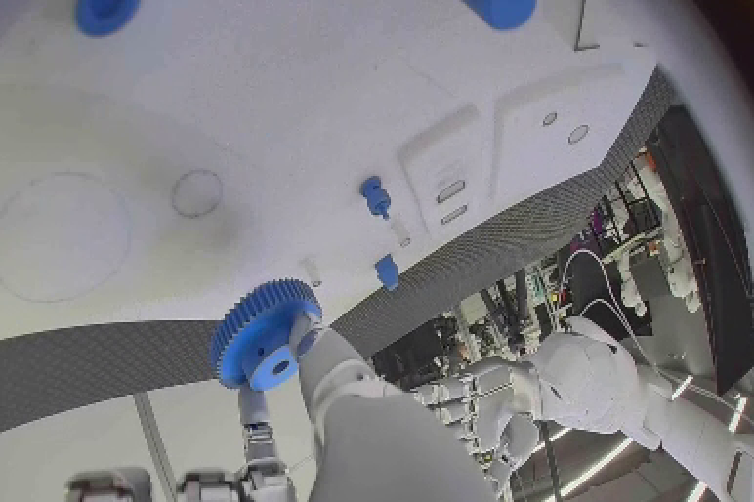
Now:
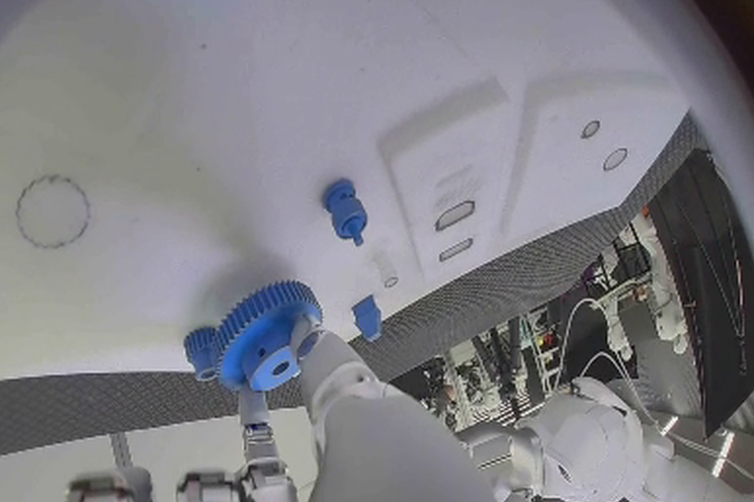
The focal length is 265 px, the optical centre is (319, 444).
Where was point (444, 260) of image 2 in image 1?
[445, 223]
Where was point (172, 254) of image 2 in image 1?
[263, 227]
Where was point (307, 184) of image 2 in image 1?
[349, 182]
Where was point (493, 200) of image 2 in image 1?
[479, 177]
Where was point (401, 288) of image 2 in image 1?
[413, 246]
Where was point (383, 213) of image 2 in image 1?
[400, 196]
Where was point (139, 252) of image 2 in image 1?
[243, 225]
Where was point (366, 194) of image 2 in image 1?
[389, 185]
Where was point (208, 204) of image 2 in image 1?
[291, 195]
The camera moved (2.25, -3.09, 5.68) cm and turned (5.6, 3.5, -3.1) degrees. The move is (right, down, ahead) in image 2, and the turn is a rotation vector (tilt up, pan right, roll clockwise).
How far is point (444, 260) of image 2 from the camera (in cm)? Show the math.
Same point in image 1: (445, 223)
Lens distortion: too large to triangulate
Estimated depth ≈ 16.6 cm
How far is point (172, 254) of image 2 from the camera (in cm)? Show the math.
Same point in image 1: (263, 227)
Lens distortion: too large to triangulate
Estimated depth ≈ 8.7 cm
